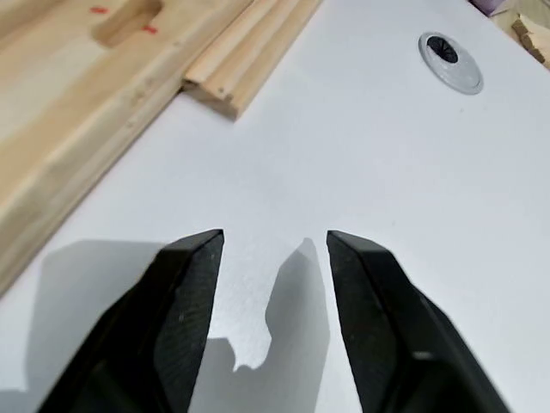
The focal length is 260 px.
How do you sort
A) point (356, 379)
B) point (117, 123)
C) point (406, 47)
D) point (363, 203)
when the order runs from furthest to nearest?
1. point (406, 47)
2. point (363, 203)
3. point (117, 123)
4. point (356, 379)

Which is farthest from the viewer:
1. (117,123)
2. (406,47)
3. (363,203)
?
(406,47)

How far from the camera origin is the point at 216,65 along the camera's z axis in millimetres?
122

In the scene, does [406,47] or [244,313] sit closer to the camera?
[244,313]

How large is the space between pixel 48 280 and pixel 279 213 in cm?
8.5

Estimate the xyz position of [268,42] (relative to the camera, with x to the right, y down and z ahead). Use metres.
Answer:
(-0.003, -0.093, 0.136)

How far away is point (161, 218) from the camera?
10.1 centimetres

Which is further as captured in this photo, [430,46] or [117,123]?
[430,46]

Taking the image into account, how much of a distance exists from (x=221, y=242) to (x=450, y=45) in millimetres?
229

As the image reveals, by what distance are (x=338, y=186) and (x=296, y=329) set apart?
6.9cm

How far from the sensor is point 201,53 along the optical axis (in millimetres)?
121

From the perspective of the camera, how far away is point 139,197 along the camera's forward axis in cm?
10.2

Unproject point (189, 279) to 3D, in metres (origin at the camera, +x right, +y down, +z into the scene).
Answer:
(-0.023, 0.015, 0.070)

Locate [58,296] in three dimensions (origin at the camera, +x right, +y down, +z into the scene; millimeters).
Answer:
(-71, 24, 85)

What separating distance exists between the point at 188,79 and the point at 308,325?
117 mm

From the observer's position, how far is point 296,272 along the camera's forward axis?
0.353ft

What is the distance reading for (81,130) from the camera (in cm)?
8.4

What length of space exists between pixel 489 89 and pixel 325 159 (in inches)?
6.36

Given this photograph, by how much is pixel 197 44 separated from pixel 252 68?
2.7 centimetres

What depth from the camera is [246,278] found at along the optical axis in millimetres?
101

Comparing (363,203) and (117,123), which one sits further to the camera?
(363,203)

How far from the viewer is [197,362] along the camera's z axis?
0.268 feet

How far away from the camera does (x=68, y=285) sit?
0.285 feet
